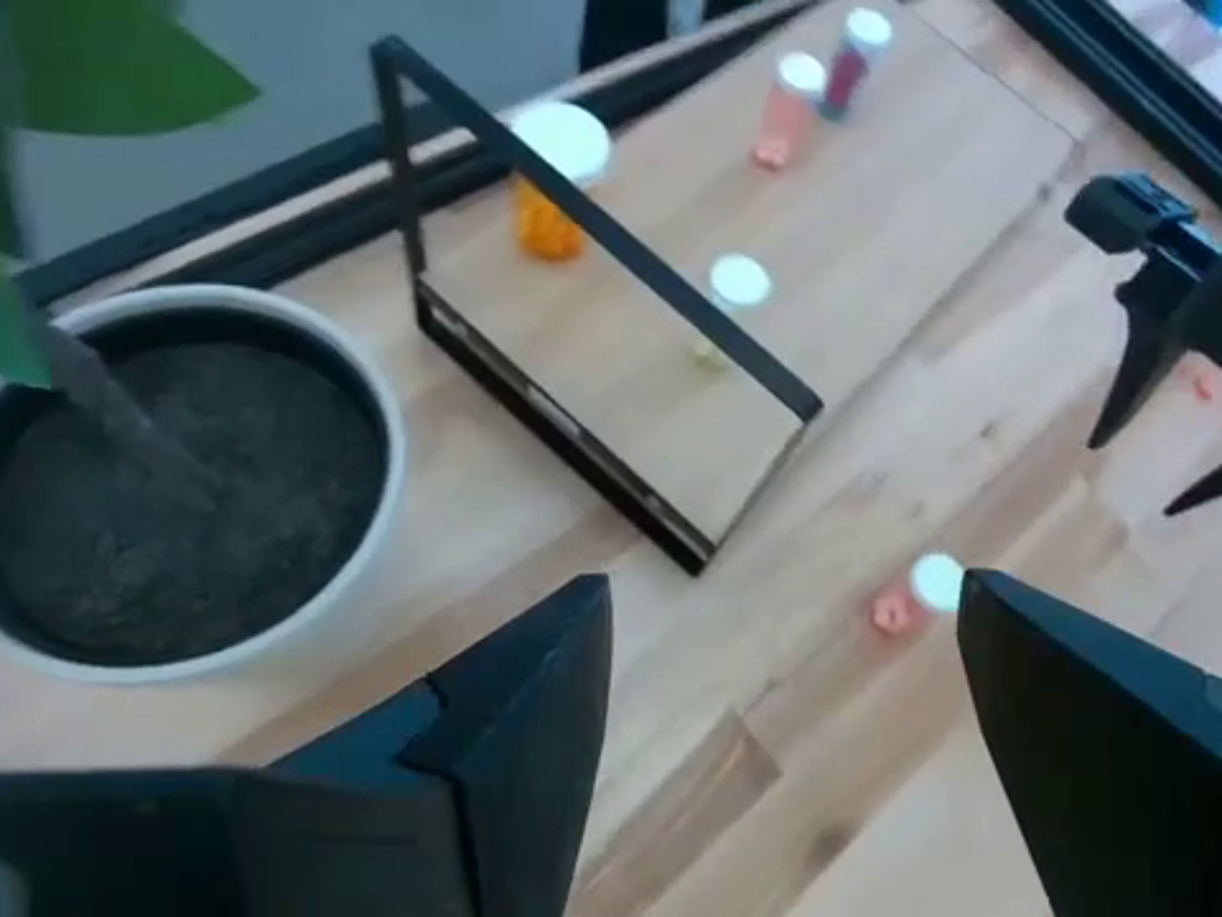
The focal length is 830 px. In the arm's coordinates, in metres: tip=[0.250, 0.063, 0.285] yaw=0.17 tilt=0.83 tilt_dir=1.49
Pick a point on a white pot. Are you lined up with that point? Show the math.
White pot: at (131, 497)
Spot straight below the gripper: (563, 789)
Offset right in the picture: about -0.156 m
Offset up in the picture: about 0.077 m
Picture right, in the arm's axes = (cos(yaw), sin(yaw)) = (cos(0.17), sin(0.17)) = (0.986, 0.169)
Picture up, in the arm's axes = (-sin(yaw), cos(yaw)) = (-0.169, 0.986)
Move = offset right * picture right + offset up * picture up = -0.156 * (0.986, 0.169) + 0.077 * (-0.169, 0.986) = (-0.167, 0.050) m
Target = tip + move = (0.250, 0.063) + (-0.167, 0.050) = (0.083, 0.113) m
Length of the move = sqrt((-0.167)^2 + 0.050^2) = 0.174 m
Lined up (within 0.02 m)? 0.174 >= 0.02, so no
